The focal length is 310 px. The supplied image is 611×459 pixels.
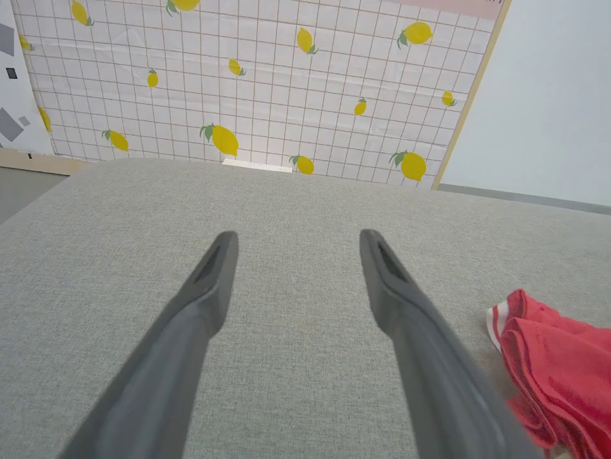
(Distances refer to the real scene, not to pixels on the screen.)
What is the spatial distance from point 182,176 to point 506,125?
1140 millimetres

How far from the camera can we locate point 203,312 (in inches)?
3.09

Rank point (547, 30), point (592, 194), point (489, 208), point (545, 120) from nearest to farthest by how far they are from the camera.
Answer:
point (489, 208) < point (547, 30) < point (545, 120) < point (592, 194)

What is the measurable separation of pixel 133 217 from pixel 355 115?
736 millimetres

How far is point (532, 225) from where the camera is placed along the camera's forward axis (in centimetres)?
42.5

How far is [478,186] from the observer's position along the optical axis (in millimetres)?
1230

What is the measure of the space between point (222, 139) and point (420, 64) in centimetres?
59.7

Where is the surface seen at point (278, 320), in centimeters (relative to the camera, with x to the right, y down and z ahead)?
(-2.1, 6.9, 23.7)

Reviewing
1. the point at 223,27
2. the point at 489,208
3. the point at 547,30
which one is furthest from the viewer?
the point at 547,30

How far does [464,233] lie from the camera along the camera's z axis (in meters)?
0.376

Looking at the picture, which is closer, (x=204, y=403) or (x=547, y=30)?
(x=204, y=403)

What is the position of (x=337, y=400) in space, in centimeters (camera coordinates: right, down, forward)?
(2.0, 10.8, 20.0)

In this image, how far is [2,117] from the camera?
883 mm

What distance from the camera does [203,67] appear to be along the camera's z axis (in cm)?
81.8

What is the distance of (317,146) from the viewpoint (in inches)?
37.43

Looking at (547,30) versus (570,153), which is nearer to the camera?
(547,30)

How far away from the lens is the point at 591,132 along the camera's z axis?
3.644 feet

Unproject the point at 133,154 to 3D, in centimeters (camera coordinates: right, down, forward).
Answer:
(-56.1, -24.6, 96.5)

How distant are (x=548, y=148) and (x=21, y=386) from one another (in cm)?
148.7

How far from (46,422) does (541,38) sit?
1360 mm

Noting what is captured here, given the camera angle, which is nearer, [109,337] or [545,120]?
[109,337]

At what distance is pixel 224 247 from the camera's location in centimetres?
9.6

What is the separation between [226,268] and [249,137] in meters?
0.905
